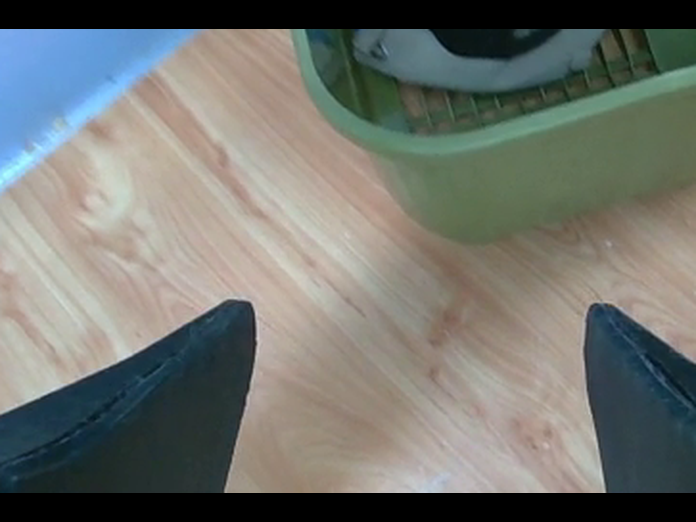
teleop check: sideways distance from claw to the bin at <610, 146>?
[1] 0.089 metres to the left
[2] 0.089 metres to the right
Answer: [2]
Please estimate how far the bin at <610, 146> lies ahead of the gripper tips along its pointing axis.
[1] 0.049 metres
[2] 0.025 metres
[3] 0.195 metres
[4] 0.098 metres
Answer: [3]
